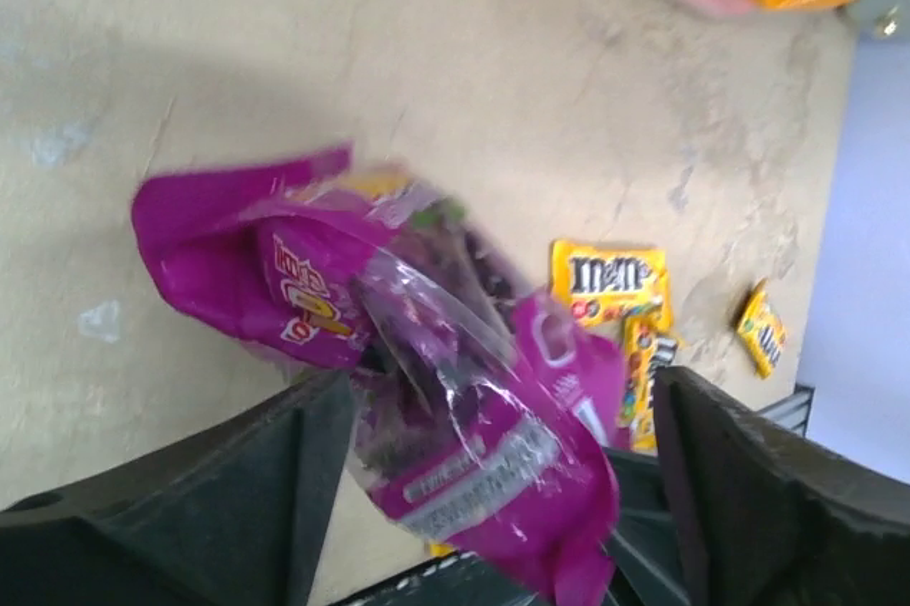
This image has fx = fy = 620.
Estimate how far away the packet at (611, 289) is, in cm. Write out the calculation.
Real size: about 5.2 cm
Opposite edges: (610, 319), (613, 248)
Apparent size = sqrt((613 - 610)^2 + (319 - 248)^2) = 71 px
Depth = focal length * real size / apparent size = 620 * 5.2 / 71 = 45.4 cm
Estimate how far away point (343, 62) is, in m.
0.295
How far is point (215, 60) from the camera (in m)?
0.256
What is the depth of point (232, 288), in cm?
17.6
